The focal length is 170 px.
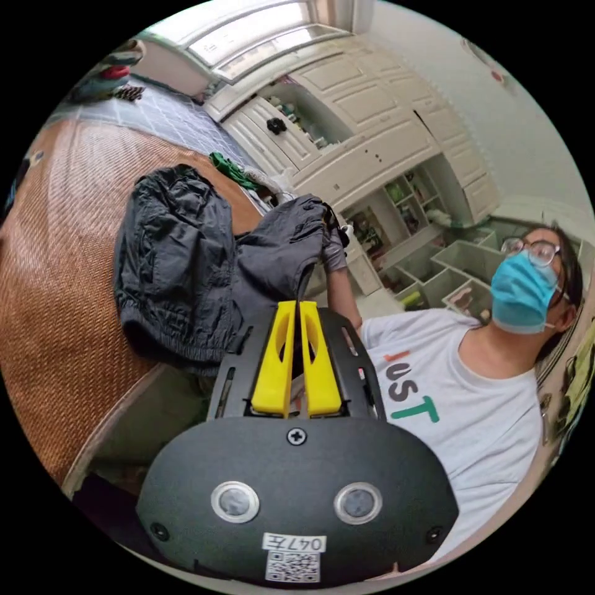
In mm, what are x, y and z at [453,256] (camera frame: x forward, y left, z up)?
(1697, -2019, 591)

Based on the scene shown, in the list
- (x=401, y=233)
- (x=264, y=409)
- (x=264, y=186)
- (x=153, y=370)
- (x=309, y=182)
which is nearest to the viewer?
(x=264, y=409)

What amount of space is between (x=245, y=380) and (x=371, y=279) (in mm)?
2157

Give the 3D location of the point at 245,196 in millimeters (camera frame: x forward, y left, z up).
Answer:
(932, 328, 644)

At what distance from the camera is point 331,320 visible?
10.3cm

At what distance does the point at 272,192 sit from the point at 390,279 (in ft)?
6.87

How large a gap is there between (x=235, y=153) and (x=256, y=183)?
75.2 cm

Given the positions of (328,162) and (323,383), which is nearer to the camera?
(323,383)

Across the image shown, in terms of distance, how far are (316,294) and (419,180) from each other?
2446 mm

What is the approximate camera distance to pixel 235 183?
0.90m

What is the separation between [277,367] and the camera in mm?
76

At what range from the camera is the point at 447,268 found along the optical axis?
1515 millimetres

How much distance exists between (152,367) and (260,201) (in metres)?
1.23

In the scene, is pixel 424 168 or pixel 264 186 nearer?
pixel 264 186

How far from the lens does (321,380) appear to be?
71 mm

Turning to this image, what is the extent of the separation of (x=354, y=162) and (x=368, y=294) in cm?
155.0

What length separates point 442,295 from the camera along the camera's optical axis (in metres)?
1.60

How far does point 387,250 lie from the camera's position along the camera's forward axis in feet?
7.77

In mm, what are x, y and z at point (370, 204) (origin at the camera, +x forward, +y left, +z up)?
(2215, -1051, 1423)

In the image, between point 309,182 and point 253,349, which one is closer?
point 253,349

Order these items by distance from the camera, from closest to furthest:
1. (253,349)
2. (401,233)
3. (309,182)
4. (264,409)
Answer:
1. (264,409)
2. (253,349)
3. (309,182)
4. (401,233)

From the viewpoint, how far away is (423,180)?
1.84 meters

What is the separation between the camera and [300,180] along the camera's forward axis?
1569 mm
